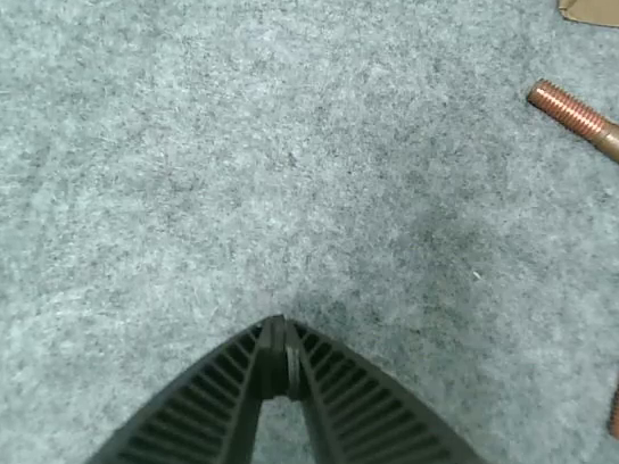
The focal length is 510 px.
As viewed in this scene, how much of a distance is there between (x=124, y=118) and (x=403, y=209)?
0.304 feet

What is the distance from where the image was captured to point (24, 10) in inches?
6.59

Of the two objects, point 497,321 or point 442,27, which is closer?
point 497,321

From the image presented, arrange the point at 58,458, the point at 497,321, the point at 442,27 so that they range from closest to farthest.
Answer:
the point at 58,458
the point at 497,321
the point at 442,27

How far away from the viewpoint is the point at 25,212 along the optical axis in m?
0.151

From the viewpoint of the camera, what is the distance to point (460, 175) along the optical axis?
0.172 metres

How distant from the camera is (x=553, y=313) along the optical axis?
163 millimetres

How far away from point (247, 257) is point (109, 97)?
0.219ft

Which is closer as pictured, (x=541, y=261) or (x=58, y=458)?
(x=58, y=458)

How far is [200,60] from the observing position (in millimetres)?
171

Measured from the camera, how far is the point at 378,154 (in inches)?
6.71

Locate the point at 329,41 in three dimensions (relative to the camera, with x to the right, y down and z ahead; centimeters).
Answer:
(0.7, -6.6, 17.9)

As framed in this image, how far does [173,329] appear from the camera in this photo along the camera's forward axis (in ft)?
0.482

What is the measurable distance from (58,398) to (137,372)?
2.1 cm

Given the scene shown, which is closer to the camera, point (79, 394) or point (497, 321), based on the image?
point (79, 394)

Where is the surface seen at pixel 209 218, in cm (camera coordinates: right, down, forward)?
(-3.0, -0.4, 15.7)

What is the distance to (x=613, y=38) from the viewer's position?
0.647ft

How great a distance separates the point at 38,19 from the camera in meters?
0.167

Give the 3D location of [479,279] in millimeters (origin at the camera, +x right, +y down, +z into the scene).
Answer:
(54, 15, 163)

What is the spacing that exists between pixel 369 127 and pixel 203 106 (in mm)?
55

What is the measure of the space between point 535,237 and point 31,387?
0.518ft

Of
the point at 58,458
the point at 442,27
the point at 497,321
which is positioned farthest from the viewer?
the point at 442,27

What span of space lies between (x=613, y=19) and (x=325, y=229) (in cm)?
13.9
